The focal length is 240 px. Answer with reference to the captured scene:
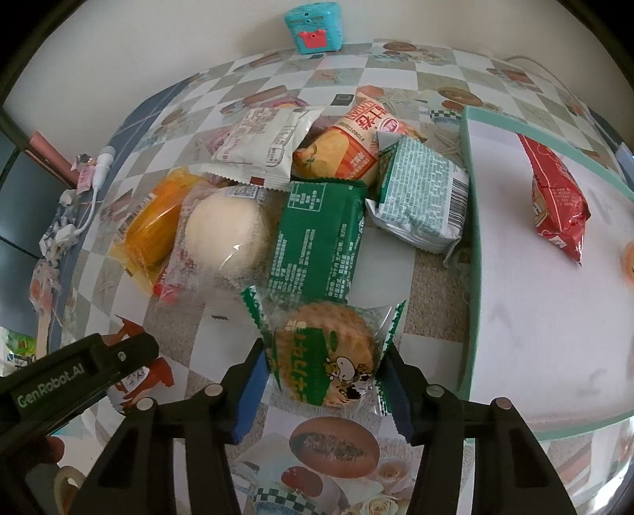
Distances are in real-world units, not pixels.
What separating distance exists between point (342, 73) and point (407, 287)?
277 millimetres

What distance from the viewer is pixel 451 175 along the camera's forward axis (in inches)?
4.73

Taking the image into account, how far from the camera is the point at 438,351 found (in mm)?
122

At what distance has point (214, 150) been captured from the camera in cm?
17.3

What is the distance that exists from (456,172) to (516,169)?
0.087 meters

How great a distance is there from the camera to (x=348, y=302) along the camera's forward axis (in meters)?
0.141

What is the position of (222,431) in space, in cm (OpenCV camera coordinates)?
(-3.1, 4.8, 6.1)

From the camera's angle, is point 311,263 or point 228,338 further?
point 228,338

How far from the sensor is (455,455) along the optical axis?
4.4 centimetres

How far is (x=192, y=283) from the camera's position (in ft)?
0.436

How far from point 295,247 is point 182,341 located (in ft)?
0.372

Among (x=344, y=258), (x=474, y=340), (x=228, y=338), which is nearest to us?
(x=474, y=340)

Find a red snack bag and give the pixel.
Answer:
[556,201]

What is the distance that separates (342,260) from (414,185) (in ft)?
0.186

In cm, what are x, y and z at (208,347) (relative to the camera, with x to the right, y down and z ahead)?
(-7.7, 4.7, 15.0)

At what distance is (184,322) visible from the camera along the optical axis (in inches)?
6.30

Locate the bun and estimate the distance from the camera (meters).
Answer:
(224, 235), 0.129 meters

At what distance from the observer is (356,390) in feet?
0.330

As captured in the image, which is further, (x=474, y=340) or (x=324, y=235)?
(x=324, y=235)
